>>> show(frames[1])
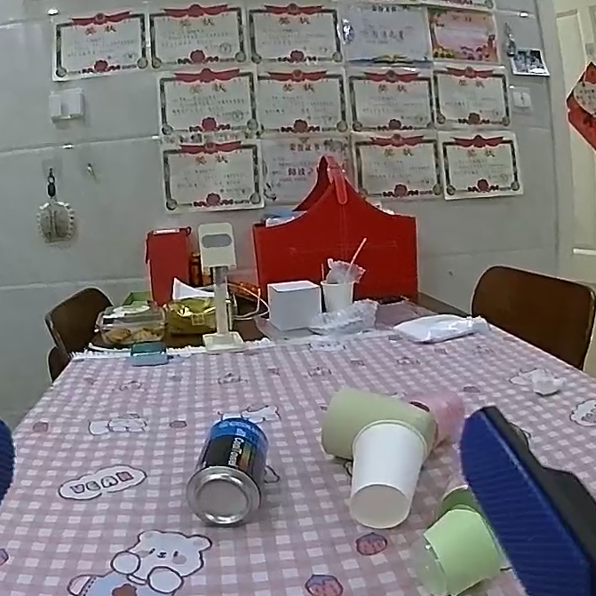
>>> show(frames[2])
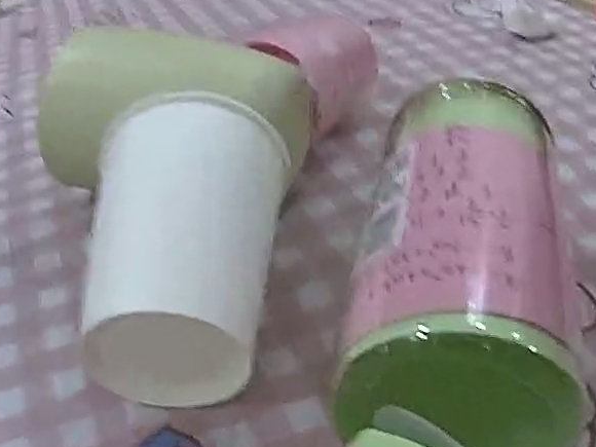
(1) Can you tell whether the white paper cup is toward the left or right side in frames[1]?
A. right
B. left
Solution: A.
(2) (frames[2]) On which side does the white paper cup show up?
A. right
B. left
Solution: B.
